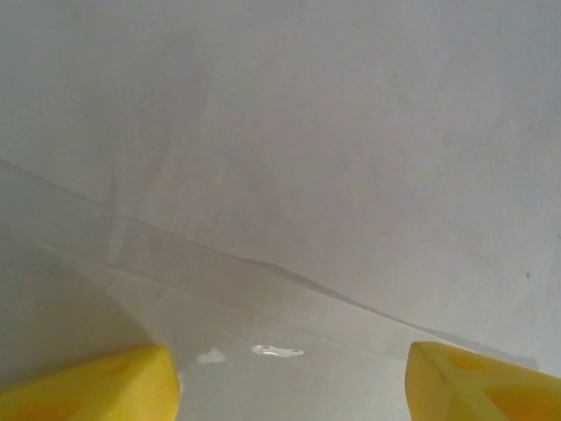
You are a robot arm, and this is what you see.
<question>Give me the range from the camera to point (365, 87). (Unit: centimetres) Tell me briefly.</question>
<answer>That's 10.2cm.</answer>
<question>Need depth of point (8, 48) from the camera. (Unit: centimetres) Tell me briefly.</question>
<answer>Depth: 6.9cm.</answer>
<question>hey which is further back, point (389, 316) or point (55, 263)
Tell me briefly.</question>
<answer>The more distant is point (389, 316).</answer>
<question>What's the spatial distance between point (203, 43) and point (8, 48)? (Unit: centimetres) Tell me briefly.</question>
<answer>They're about 3.2cm apart.</answer>
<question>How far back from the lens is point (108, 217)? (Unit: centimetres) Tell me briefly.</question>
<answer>Depth: 8.0cm.</answer>
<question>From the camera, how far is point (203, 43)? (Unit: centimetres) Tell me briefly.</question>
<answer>The camera is 8.2cm from point (203, 43).</answer>
